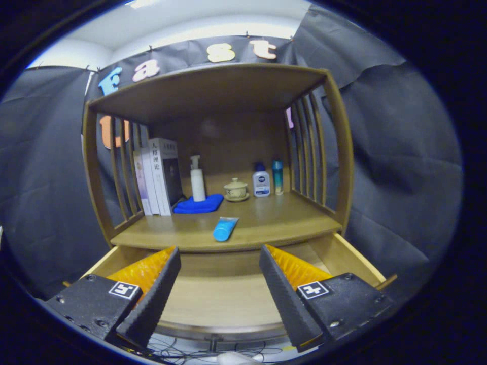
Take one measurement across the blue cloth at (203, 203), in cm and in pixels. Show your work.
True size ≈ 15.3 cm
Edges: (174, 208), (221, 201)
Apparent size = √((221 - 174)² + (208 - 201)²) = 48 px
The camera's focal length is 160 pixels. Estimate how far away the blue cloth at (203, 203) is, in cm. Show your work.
Distance = focal length × true size / apparent size = 160 × 15.3 / 48 = 51.0 cm
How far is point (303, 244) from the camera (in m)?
0.396
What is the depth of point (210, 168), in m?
0.607
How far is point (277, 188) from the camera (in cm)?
58.6
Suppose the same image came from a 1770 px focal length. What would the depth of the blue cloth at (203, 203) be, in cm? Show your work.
Distance = focal length × true size / apparent size = 1770 × 15.3 / 48 = 564.2 cm
